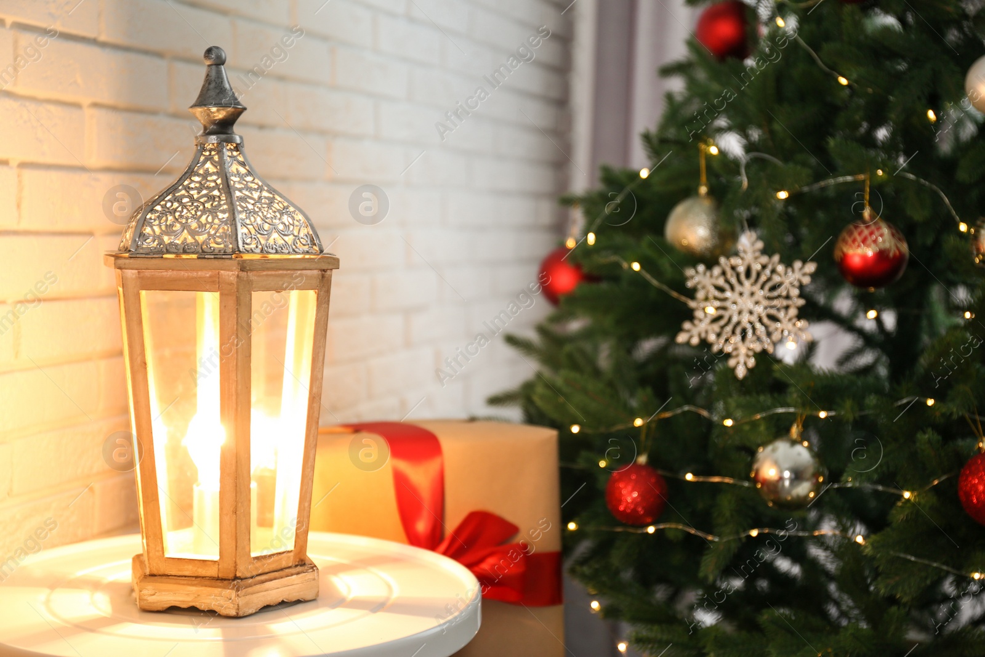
<question>I want to know how far the gold bauble ornament located at column 787, row 474 is from the red bauble ornament located at column 872, row 253.</question>
<answer>226 millimetres</answer>
<question>How far from the camera would you say the white snowflake ornament located at column 747, row 303 is?</question>
<answer>1328 millimetres</answer>
<question>Distance from the wooden lantern located at column 225, row 377 to the red ribbon on gift located at column 472, row 532?</question>
<answer>329 millimetres</answer>
<question>Is the ornate metal filigree dome located at column 219, row 193 nearer to the point the photo was taken from than the gold bauble ornament located at column 787, row 474?</question>
<answer>yes</answer>
<question>Which of these two is further from the camera: the wooden lantern located at column 225, row 377, the red ribbon on gift located at column 472, row 532?</question>
<answer>the red ribbon on gift</answer>
<question>What is the Euclidean distance between the ornate metal filigree dome located at column 219, row 193 and the white snowflake ornament located at column 747, row 303?</question>
<answer>570 millimetres</answer>
<question>how far away is point column 212, row 478 from point column 274, row 278</question>
<answer>169 millimetres</answer>
<question>need distance point column 224, row 521 to point column 23, row 396</question>
<answer>279 millimetres</answer>
